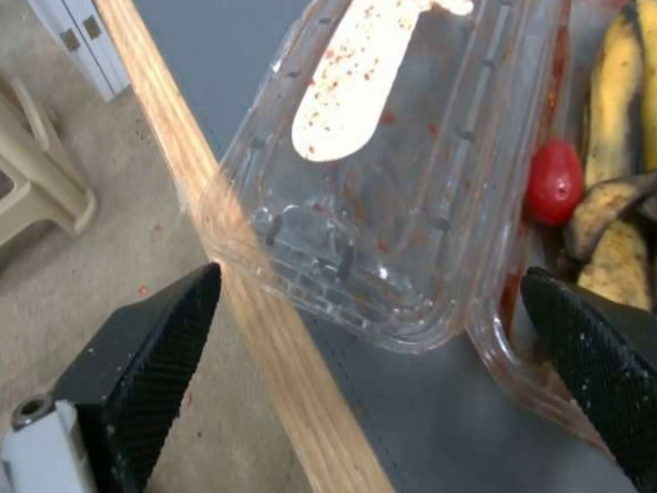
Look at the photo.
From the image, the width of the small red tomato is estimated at 1.9 cm.
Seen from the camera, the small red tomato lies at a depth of 13.9 cm.
